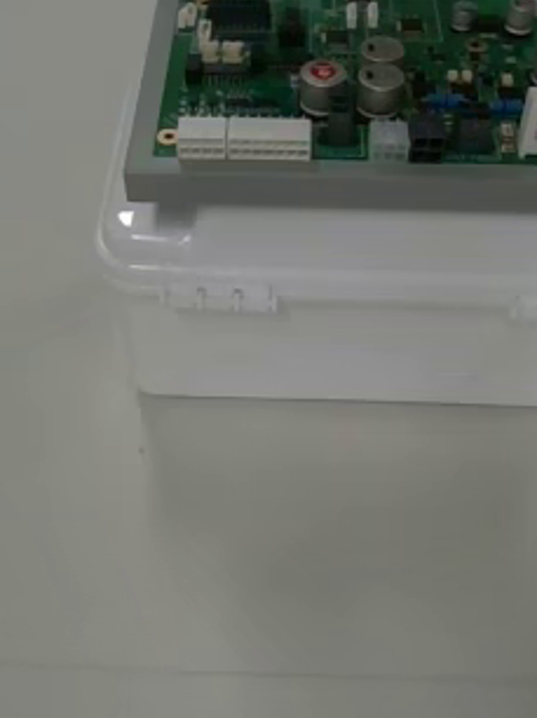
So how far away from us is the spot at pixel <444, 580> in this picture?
Approx. 40 cm
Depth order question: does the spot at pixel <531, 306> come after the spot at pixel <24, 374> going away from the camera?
No
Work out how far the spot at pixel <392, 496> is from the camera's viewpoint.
Approx. 42 cm
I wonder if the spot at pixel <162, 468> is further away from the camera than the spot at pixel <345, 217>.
Yes
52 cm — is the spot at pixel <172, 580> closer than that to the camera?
Yes
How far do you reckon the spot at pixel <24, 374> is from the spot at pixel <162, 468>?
Approx. 9 cm
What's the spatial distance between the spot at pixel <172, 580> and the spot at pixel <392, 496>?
Approx. 11 cm
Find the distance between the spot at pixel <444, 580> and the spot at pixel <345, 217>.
Approx. 16 cm
